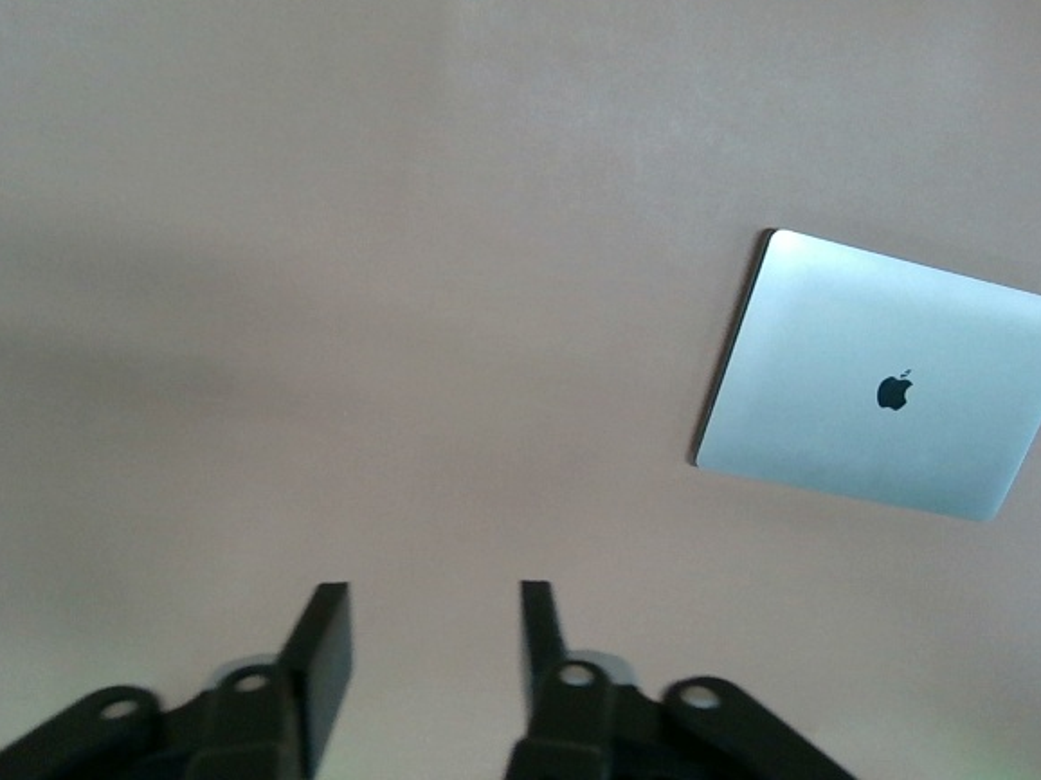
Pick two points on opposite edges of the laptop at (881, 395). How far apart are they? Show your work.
True size: about 20.9 cm
Opposite edges: (855, 496), (915, 264)
Size in the image = sqrt((915 - 855)^2 + (496 - 264)^2) = 240 px
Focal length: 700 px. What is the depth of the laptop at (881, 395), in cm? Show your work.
Distance = focal length * true size / size in the image = 700 * 20.9 / 240 = 61.0 cm
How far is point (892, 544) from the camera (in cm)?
64.9
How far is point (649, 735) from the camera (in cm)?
10.7
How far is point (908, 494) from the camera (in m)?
0.630
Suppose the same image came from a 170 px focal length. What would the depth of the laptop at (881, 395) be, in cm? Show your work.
Distance = focal length * true size / size in the image = 170 * 20.9 / 240 = 14.8 cm
